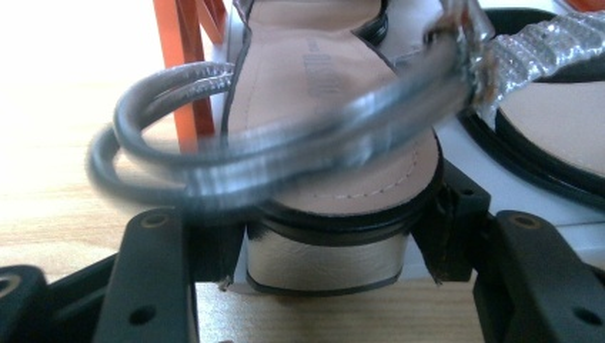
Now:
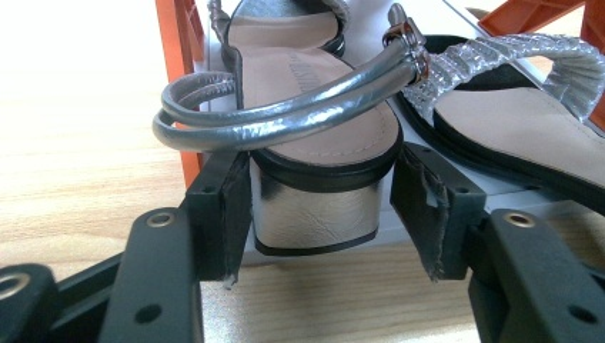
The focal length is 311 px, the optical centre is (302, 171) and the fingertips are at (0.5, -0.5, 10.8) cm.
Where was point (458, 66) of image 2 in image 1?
[539, 53]
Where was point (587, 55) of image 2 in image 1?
out of view
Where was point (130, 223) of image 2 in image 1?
[125, 226]
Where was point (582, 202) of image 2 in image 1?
out of view
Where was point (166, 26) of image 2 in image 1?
[162, 11]
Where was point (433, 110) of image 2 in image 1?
[496, 111]
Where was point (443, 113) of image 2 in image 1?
[507, 116]
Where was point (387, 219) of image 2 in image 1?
[414, 255]
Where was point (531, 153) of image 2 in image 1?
out of view
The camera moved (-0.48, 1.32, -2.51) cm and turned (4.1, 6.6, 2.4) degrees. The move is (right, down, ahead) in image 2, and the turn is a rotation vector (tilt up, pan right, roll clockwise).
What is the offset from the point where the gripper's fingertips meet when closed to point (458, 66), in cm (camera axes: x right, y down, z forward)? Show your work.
In image 1: (539, 53)
Lens distortion: small
Corrected for the turn = (539, 53) rotated by (-4.1, -6.6, -2.4) degrees = (478, 77)
Shift in x = 478 - 458 = 20 px
Pixels from centre = 478 - 302 = 176 px
Depth = (focal length * move right - pixels from centre * move ahead) / shift = (311 * (-0.48) - 176 * (-2.51)) / 20 = (-149.28 - (-441.76)) / 20 = 292.48 / 20 = 14.6 cm
Right of the camera = (x - centre x) * depth / focal length = (458 - 302) * 14.6 / 311 = 7.3 cm
Down from the camera = (y - centre y) * depth / focal length = (66 - 171) * 14.6 / 311 = -4.9 cm
Offset = (right, down, depth) - fingertips = (7.3, -4.9, 14.6) - (0.5, -0.5, 10.8) = (6.8, -4.4, 3.8) cm
Is that point where the fingertips would close? no
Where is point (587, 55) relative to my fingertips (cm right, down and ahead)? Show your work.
In image 1: out of view, so can't triangulate
Depth by eye: about 15.6 cm
Right of the camera = (x - centre x) * depth / focal length = (587 - 302) * 15.6 / 311 = 14.3 cm
Down from the camera = (y - centre y) * depth / focal length = (55 - 171) * 15.6 / 311 = -5.8 cm
Offset = (right, down, depth) - fingertips = (14.3, -5.8, 15.6) - (0.5, -0.5, 10.8) = (13.8, -5.3, 4.8) cm
Is that point where the fingertips would close? no
